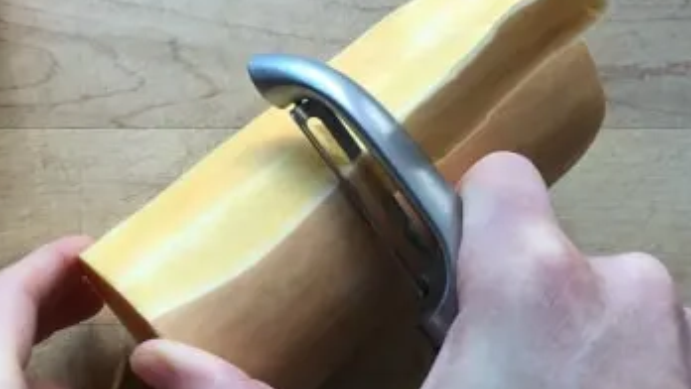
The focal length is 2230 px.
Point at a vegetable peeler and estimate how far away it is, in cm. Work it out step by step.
Position in the image: (378, 177)
Edge pixels: (284, 54), (457, 308)
Size in pixels = √((457 - 284)² + (308 - 54)²) = 307 px
Real size ≈ 7.5 cm
Distance from the camera = focal length × real size / size in pixels = 2230 × 7.5 / 307 = 54.5 cm
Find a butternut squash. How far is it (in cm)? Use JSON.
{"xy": [294, 217], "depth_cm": 55.7}
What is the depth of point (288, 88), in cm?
55.8
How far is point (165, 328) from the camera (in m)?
0.54
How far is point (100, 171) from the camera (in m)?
0.64
